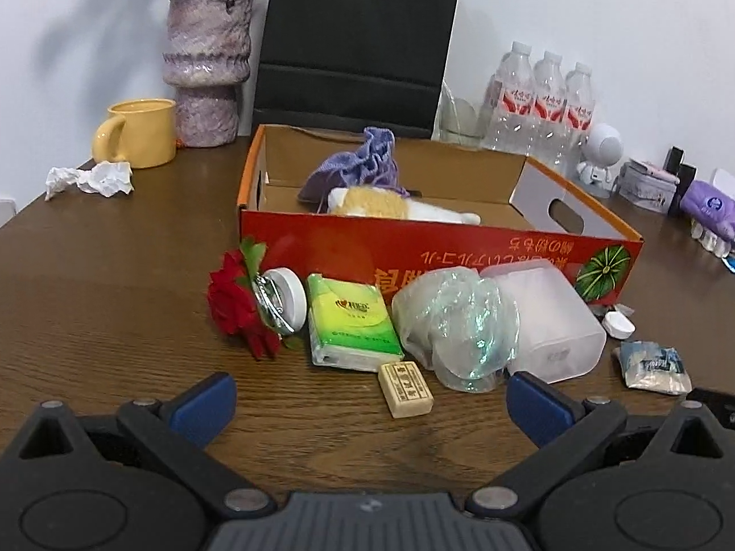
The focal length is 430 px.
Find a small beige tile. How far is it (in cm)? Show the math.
Position in the image: (406, 389)
Opposite edges: (383, 396), (426, 381)
Size in pixels = sqrt((426 - 383)**2 + (396 - 381)**2) = 46 px
Real size ~ 2.5 cm
Depth = focal length * real size / size in pixels = 430 * 2.5 / 46 = 23.4 cm
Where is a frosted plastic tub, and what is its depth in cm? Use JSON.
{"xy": [551, 323], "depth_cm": 24.2}
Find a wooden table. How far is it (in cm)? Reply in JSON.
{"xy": [90, 289], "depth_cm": 26.5}
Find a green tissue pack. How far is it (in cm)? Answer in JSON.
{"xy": [352, 326], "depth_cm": 23.8}
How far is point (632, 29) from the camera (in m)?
0.60
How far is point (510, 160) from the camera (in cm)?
50.3
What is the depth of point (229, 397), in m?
0.13
